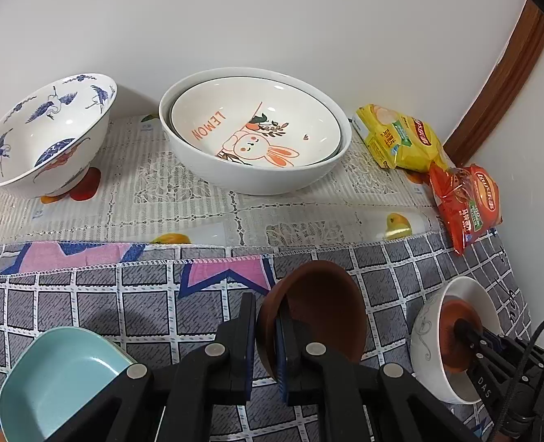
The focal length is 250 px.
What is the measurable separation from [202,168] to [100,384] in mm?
184

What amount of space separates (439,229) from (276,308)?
0.975 feet

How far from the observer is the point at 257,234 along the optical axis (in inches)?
8.72

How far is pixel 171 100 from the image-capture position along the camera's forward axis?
0.23m

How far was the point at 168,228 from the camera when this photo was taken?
0.701 feet

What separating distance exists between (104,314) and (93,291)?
0.02 m

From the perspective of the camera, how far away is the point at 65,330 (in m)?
0.11

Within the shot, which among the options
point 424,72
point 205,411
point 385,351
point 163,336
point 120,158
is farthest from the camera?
point 424,72

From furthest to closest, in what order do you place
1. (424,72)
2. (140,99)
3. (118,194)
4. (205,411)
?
(424,72) > (140,99) > (118,194) > (205,411)

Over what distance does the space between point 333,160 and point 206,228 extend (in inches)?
4.88

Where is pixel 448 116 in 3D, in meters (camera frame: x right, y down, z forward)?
(0.405, -0.247, 0.438)

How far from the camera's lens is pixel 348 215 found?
260mm

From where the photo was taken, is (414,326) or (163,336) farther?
(414,326)

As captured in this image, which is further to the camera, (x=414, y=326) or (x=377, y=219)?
(x=377, y=219)

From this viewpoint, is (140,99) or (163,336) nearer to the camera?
(163,336)

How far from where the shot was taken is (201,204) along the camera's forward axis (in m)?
0.24

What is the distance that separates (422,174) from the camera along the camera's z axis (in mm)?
364

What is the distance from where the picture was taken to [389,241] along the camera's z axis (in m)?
0.26

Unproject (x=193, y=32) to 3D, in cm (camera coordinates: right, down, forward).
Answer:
(-9.1, -23.0, 23.0)

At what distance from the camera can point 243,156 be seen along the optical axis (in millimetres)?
263

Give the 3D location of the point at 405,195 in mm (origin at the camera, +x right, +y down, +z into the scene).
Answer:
(189, -39, 318)

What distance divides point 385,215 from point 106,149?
1.133 feet

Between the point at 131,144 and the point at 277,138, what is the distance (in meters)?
0.18
